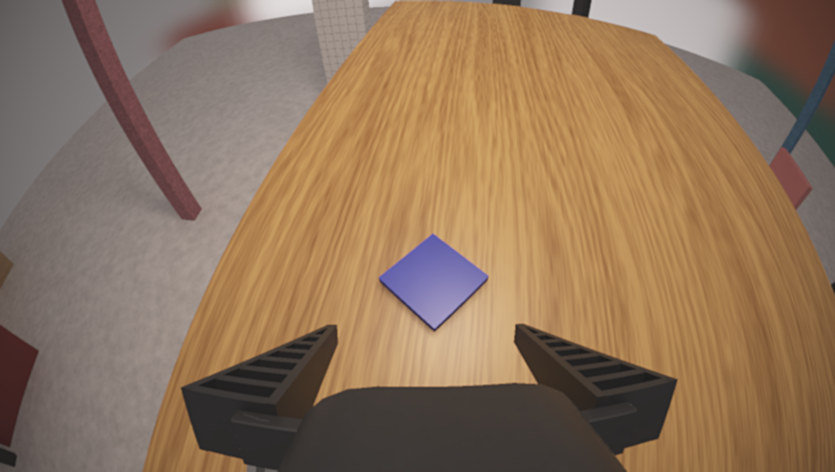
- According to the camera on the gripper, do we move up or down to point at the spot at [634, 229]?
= up
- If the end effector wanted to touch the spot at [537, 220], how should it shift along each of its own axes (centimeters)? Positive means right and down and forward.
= (12, -5, 18)
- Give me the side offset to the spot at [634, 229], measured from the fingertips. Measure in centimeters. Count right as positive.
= 24
